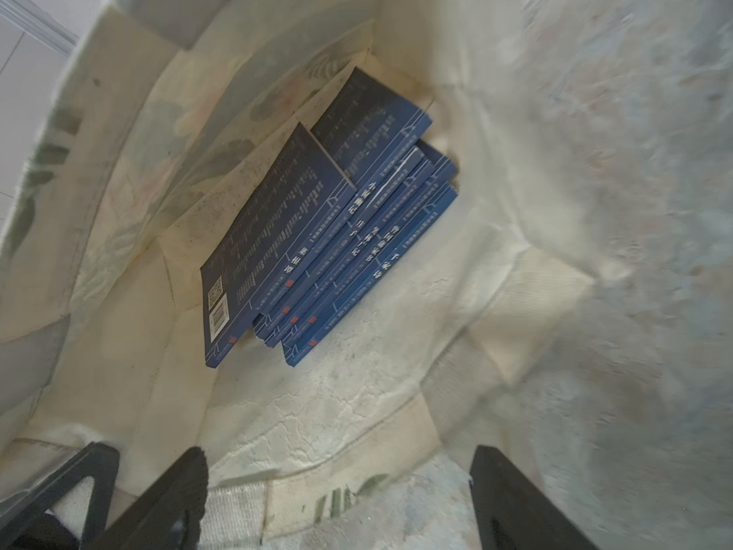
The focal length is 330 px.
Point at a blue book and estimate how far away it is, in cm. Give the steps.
Pixel: (305, 191)
Opposite edges: (205, 338), (328, 155)
Size in the image = sqrt((328 - 205)^2 + (338 - 155)^2) = 220 px
Real size: about 17.6 cm
Depth = focal length * real size / size in the image = 330 * 17.6 / 220 = 26.4 cm
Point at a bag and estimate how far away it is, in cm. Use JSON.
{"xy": [222, 48], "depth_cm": 12.3}
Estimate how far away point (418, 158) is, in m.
0.22
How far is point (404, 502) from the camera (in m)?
0.21
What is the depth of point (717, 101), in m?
0.18
